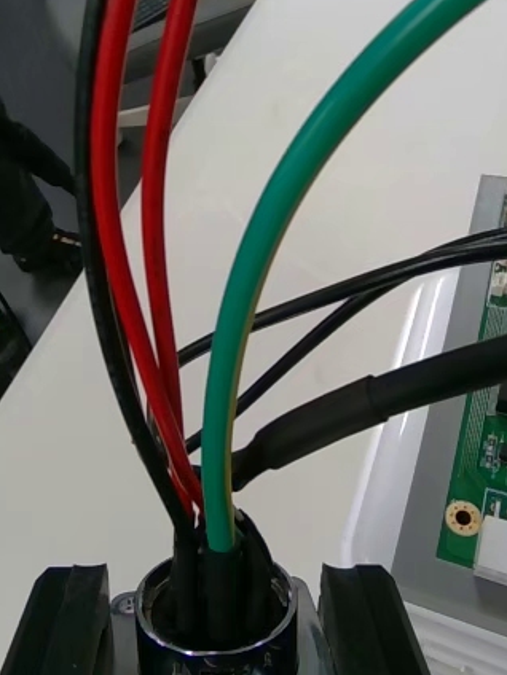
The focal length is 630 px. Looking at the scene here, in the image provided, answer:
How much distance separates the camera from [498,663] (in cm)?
19.1

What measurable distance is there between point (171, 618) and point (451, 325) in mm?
138

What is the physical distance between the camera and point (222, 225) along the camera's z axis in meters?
0.46

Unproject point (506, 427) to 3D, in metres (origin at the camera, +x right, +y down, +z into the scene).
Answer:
(0.072, 0.025, 0.181)

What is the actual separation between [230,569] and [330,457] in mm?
256

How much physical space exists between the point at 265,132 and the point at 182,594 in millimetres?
467

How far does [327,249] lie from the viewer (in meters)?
0.43

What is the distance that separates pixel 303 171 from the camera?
0.07 metres

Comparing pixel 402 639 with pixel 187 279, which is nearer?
pixel 402 639

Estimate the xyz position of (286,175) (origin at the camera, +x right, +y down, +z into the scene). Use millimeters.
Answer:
(4, -18, 68)

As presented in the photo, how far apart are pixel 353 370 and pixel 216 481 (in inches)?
11.48

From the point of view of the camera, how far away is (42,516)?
352 millimetres

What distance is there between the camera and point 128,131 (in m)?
1.66

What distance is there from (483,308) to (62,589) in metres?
0.16

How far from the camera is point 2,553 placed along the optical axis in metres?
0.34

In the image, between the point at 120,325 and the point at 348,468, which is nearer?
the point at 120,325

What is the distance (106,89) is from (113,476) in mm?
312

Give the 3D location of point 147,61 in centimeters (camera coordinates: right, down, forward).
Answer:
(-19.8, -51.9, 113.6)

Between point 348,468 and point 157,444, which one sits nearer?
point 157,444

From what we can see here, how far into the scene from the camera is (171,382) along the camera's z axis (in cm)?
9.7

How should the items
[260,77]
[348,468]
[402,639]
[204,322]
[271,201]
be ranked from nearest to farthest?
[271,201], [402,639], [348,468], [204,322], [260,77]

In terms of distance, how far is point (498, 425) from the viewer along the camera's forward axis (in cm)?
18.2

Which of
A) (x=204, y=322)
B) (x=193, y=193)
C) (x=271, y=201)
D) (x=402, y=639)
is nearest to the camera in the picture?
(x=271, y=201)
